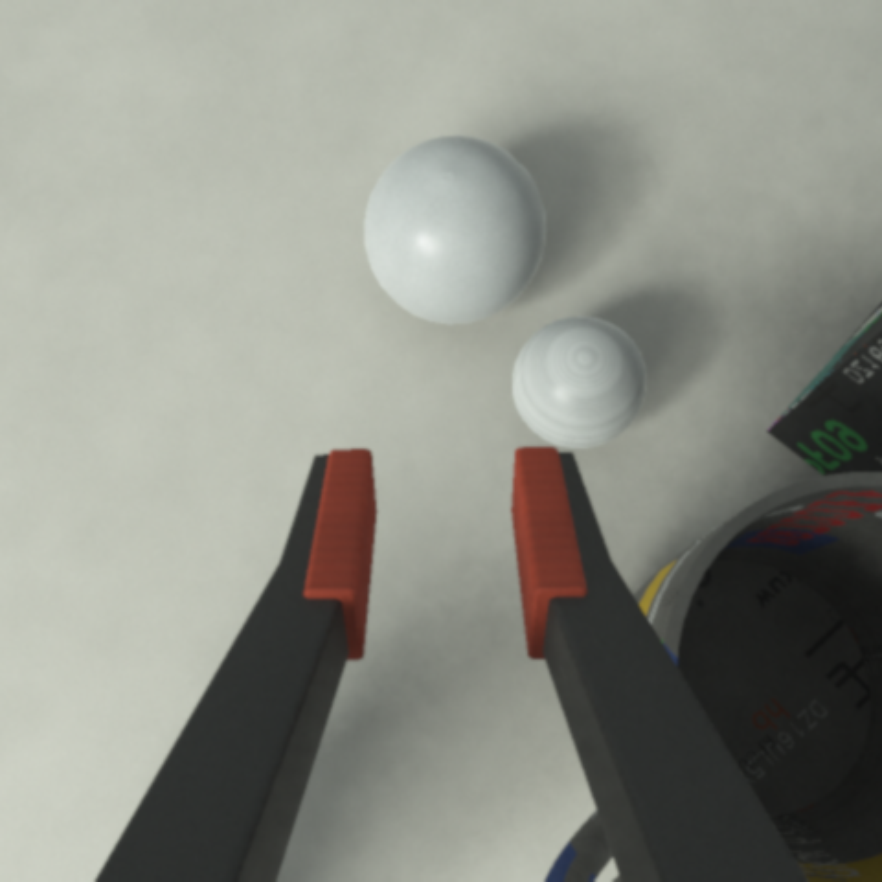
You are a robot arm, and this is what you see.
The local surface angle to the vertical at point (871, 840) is 1 degree.
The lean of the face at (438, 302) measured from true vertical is 11 degrees.
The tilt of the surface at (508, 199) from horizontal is 37 degrees.
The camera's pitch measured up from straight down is 17 degrees.
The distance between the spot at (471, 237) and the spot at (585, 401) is 2 inches.
